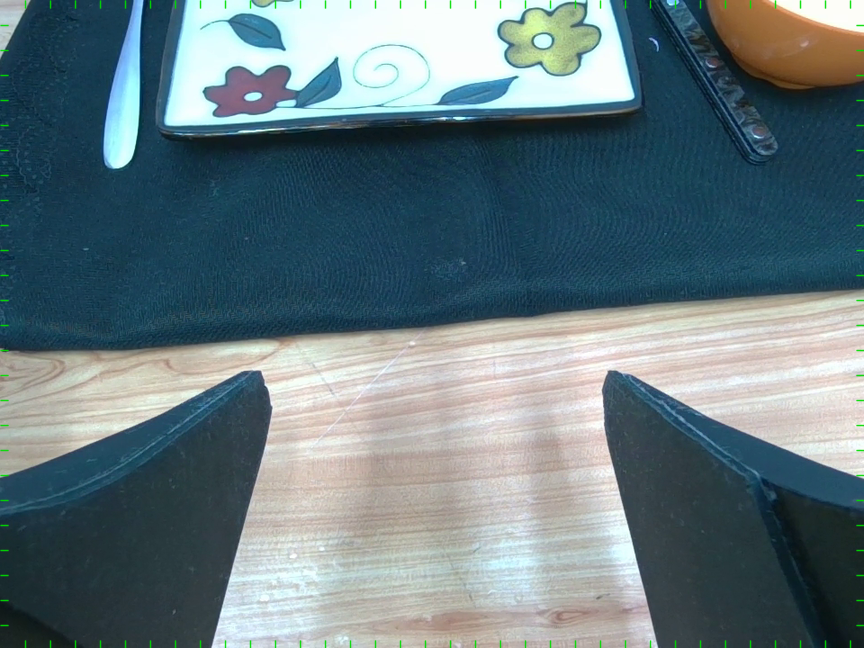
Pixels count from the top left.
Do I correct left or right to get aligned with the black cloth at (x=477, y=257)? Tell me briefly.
Pretty sure it's right.
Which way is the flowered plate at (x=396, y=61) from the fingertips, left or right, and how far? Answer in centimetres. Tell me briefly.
1.9 cm left, roughly.
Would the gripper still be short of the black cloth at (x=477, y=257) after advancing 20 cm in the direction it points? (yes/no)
No
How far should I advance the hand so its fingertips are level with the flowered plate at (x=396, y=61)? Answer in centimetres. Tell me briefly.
The flowered plate at (x=396, y=61): 18.6 cm.
